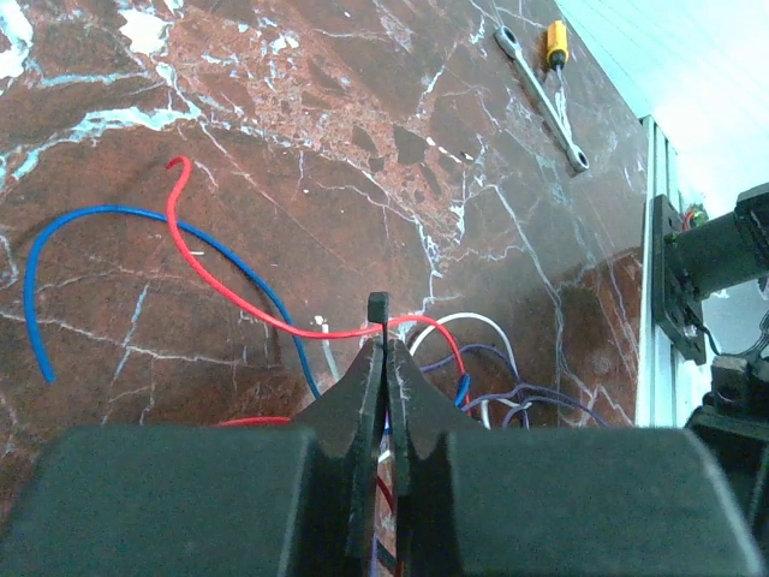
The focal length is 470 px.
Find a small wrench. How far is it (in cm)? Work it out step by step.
Pixel: (506, 39)
Opposite edges: (499, 28), (584, 170)
Size in pixels = √((584 - 499)² + (170 - 28)²) = 165 px
Actual size ≈ 13.4 cm
Depth = focal length · actual size / size in pixels = 470 · 13.4 / 165 = 38.2 cm
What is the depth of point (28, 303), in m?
0.11
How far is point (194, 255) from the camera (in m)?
0.15
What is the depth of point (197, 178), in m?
0.16
